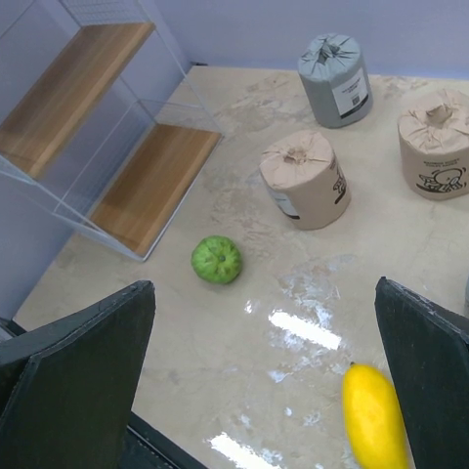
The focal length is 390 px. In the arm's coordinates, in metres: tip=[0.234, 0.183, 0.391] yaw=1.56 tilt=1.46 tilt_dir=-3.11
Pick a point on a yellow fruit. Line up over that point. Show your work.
Yellow fruit: pixel (374, 425)
Where the gripper would land: (373, 413)
Error right in the picture ≈ -0.001 m
Error up in the picture ≈ -0.011 m
Picture right, in the arm's axes = (cos(yaw), sin(yaw)) = (cos(1.56), sin(1.56)) = (0.011, 1.000)
Picture up, in the arm's axes = (-sin(yaw), cos(yaw)) = (-1.000, 0.011)
Move = error right × picture right + error up × picture up = -0.001 × (0.011, 1.000) + (-0.011) × (-1.000, 0.011) = (0.011, -0.001) m
Target = tip + move = (0.234, 0.183) + (0.011, -0.001) = (0.245, 0.182) m
Distance to move = √(0.011² + (-0.001)²) = 0.011 m
Lined up to begin with (within 0.02 m)? 0.011 < 0.02, so yes
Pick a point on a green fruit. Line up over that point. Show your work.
Green fruit: pixel (216, 256)
Where the gripper would land: (373, 413)
Error right in the picture ≈ -0.191 m
Error up in the picture ≈ 0.220 m
Picture right, in the arm's axes = (cos(yaw), sin(yaw)) = (cos(1.56), sin(1.56)) = (0.011, 1.000)
Picture up, in the arm's axes = (-sin(yaw), cos(yaw)) = (-1.000, 0.011)
Move = error right × picture right + error up × picture up = -0.191 × (0.011, 1.000) + 0.220 × (-1.000, 0.011) = (-0.222, -0.189) m
Target = tip + move = (0.234, 0.183) + (-0.222, -0.189) = (0.012, -0.006) m
Distance to move = √((-0.222)² + (-0.189)²) = 0.292 m
Lined up to begin with (within 0.02 m)? 0.292 ≥ 0.02, so no
